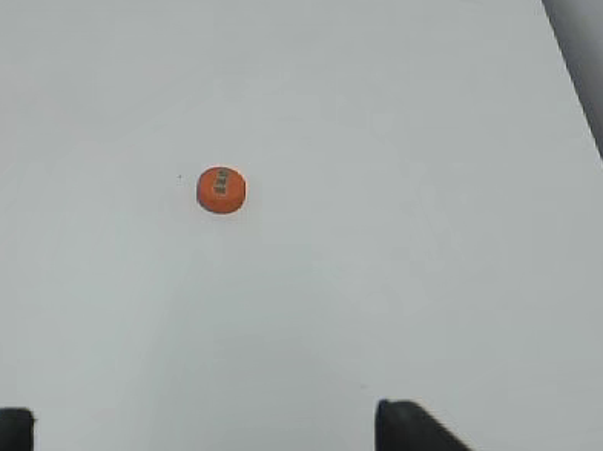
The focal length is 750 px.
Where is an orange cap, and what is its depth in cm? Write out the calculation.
Position in the image: (221, 189)
Endpoints: (198, 190), (244, 190)
Apparent size = 244 - 198 = 46 px
Real size ≈ 2.8 cm
Distance from the camera = focal length · real size / apparent size = 750 · 2.8 / 46 = 45.7 cm
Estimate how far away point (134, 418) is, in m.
0.365
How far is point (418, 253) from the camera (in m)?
0.445
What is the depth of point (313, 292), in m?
0.421
